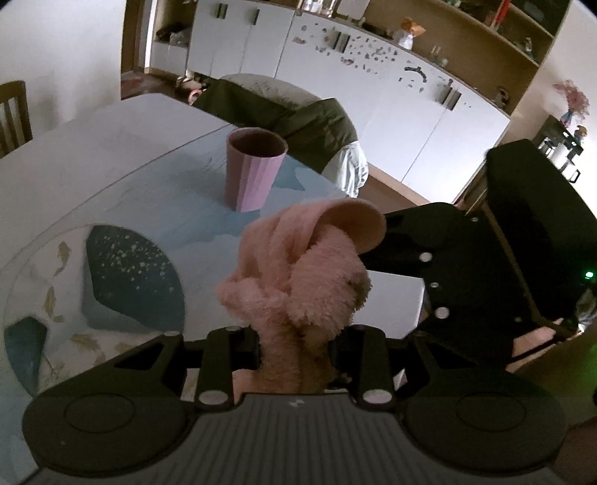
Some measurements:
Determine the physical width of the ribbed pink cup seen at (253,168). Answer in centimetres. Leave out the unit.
6.8
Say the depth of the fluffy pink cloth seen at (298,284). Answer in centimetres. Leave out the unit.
11.9
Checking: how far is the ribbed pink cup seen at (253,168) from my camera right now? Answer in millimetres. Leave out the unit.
325
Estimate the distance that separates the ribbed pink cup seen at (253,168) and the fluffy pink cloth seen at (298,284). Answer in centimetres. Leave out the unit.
24.0
